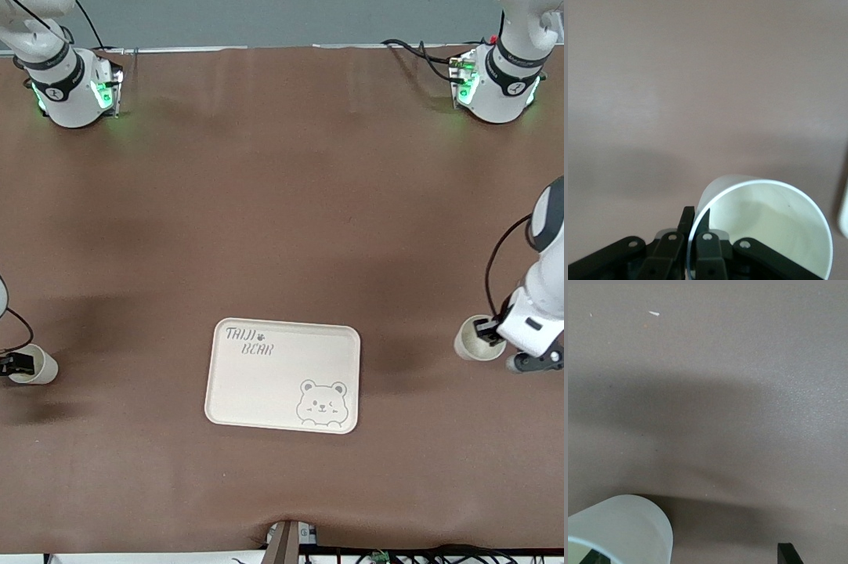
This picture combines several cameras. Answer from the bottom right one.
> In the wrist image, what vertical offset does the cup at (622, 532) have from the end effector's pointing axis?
2.4 cm up in the wrist view.
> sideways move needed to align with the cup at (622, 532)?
About 2.9 cm to the left, I think.
